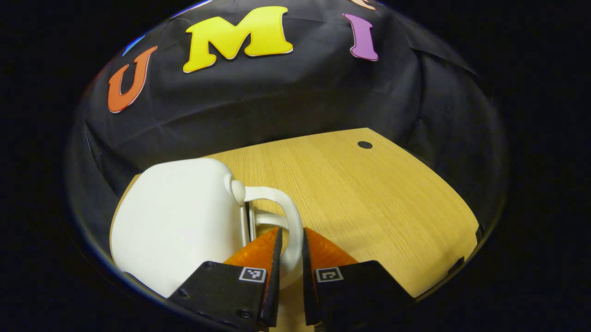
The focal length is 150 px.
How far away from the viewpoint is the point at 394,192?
0.907 ft

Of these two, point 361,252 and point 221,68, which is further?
point 221,68

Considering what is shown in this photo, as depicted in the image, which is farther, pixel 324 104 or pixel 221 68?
pixel 324 104

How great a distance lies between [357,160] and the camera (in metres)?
0.385

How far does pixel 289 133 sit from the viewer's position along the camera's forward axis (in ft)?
1.613

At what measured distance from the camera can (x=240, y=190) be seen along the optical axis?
15.9 cm

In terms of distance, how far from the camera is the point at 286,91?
1.263 ft

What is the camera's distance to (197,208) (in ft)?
0.394

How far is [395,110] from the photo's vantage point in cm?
51.5

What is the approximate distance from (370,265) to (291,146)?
1.416ft

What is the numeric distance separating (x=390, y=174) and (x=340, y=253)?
0.328m

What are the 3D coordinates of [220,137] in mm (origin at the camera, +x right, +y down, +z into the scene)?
(-243, -111, 423)

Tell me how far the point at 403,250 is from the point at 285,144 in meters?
0.461

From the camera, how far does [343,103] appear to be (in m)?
0.461

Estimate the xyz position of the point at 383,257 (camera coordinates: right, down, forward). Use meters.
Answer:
(0.146, 0.169, 0.163)

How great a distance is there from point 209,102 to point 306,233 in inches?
17.43
